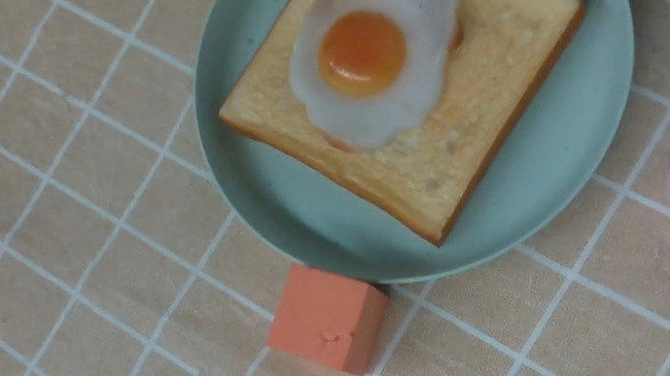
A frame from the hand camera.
Jaw opening for the orange-red cube? (in cm) No need to be exact. Spell it out. Four centimetres
Find the distance between the plate seen at <305, 216> and the camera. (in cm) No need to be exact. Spell it out. Thirty-nine centimetres
